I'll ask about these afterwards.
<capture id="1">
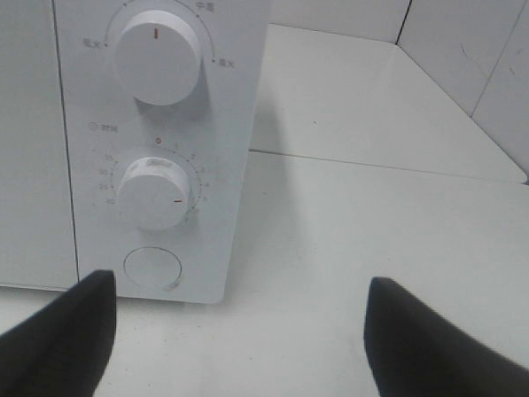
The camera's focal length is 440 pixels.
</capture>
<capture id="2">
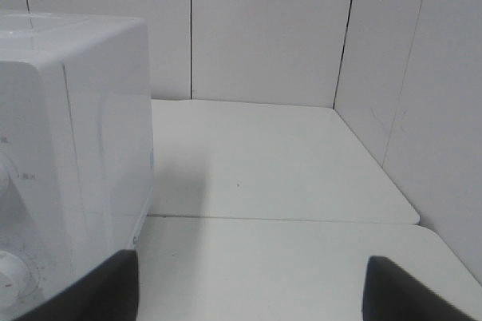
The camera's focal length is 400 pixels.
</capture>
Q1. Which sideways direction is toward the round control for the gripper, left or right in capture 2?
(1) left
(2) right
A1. 1

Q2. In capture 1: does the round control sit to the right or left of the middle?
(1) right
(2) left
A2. 2

